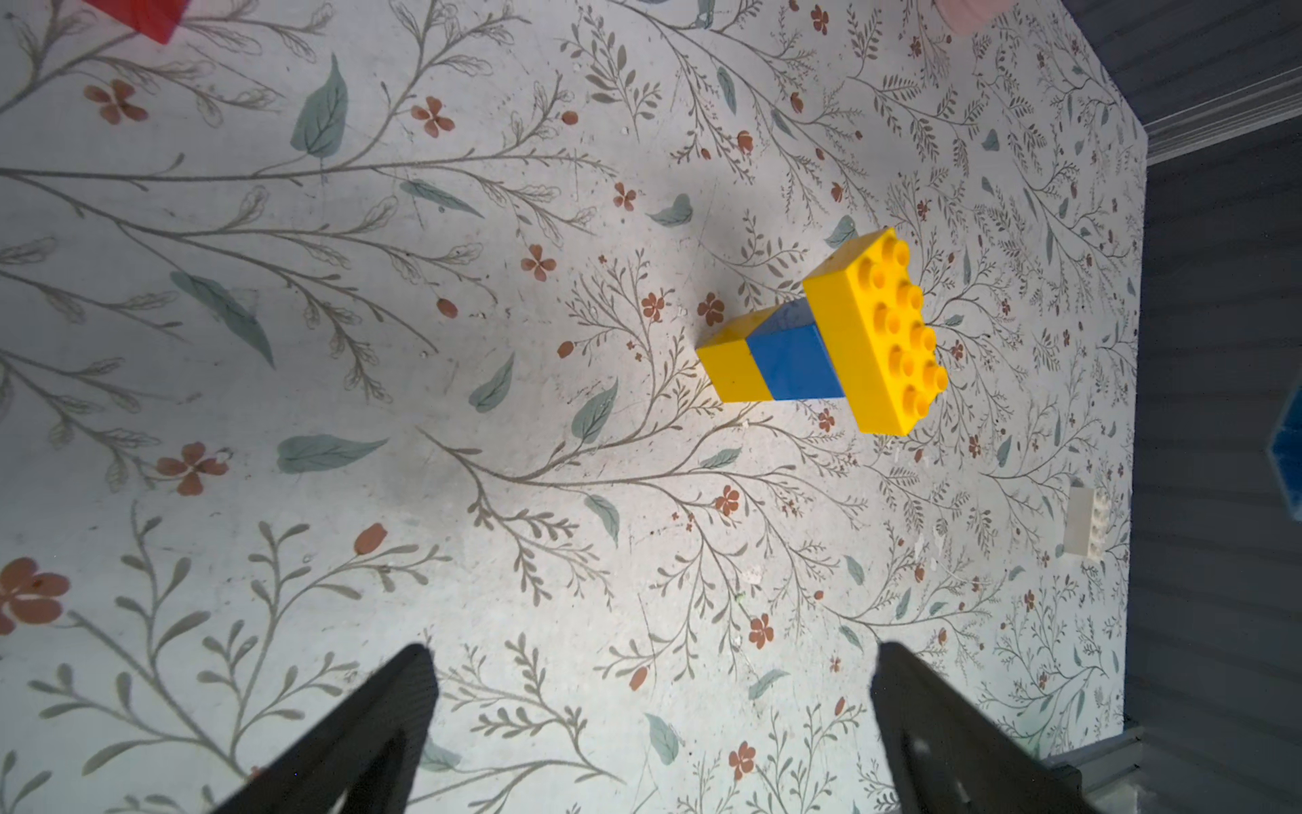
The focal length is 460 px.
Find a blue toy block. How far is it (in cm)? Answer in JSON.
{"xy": [788, 351], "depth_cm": 18.6}
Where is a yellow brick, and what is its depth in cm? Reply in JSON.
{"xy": [865, 298], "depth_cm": 15.2}
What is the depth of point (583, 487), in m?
0.20
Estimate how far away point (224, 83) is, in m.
0.15
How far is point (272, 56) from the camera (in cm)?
15.3
